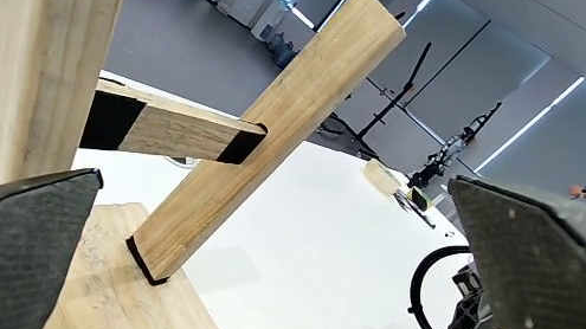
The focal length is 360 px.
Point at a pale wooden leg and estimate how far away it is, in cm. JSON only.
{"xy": [361, 33], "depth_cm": 18.9}
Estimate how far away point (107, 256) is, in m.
0.240
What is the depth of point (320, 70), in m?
0.198
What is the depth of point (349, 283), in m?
0.478
